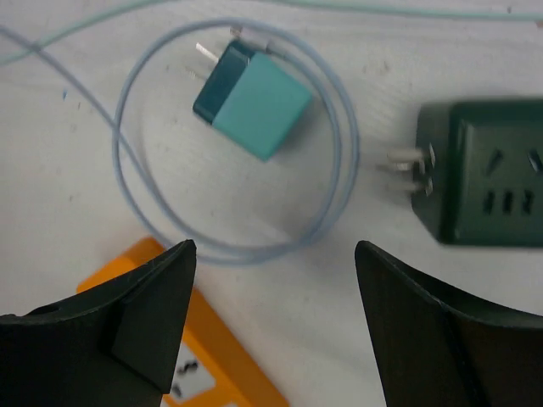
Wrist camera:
Input: For the teal plug located at (x=249, y=99) to end up at the dark green socket cube located at (x=484, y=199), does it shift right or left?
Output: right
Input: To get the teal plug located at (x=249, y=99) to the dark green socket cube located at (x=484, y=199), which way does it have to go in the frame: down or up?
Output: down
